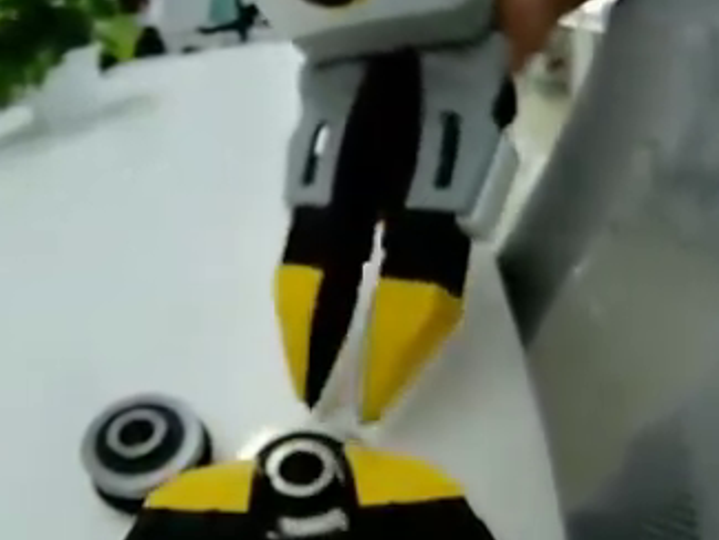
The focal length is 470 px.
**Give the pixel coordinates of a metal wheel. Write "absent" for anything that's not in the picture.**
column 301, row 476

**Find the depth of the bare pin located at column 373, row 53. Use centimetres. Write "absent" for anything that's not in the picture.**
absent

